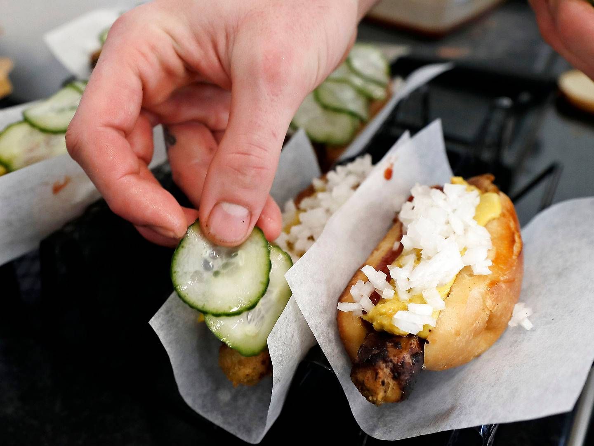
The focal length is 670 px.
Query: How much distance separates the camera from the hot dog bun located at 463,298 (millimeters)? No need to be exact. Answer in a sentence.
Result: From the lens, the hot dog bun located at 463,298 is about 247 millimetres away.
Query: How far does the camera sit from the cucumber slice located at 259,317 (millimeters)? No need to be exact. Answer in a sentence.
Result: The camera sees the cucumber slice located at 259,317 at a depth of 249 millimetres.
Query: The surface at 327,41 and the hot dog bun located at 463,298: distance (millimeters)? No need to be exact. Answer in a sentence.
Result: As the crow flies, the surface at 327,41 to the hot dog bun located at 463,298 is 115 millimetres.
Query: From the cucumber slice located at 259,317, how far is the surface at 239,127 (millimeters)? No need to be exact. Answer in a sentence.
Result: A string stretched from the cucumber slice located at 259,317 to the surface at 239,127 would measure 70 millimetres.
Query: The surface at 104,354 or the surface at 239,127: which one is nearer the camera? Answer in a sentence.
Result: Comparing the surface at 104,354 with the surface at 239,127, the nearer to the camera is the surface at 239,127.
Query: From the camera, how far is the surface at 327,41 (millimeters)? No need to be exact. Tell me briefly.
Result: The surface at 327,41 is at a depth of 270 millimetres.
Query: How far apart, point to point, are the surface at 335,249 and the surface at 104,354 (millimeters)? No need to be exact. Answer in a sentence.
Result: The segment joining the surface at 335,249 and the surface at 104,354 has a length of 108 millimetres.
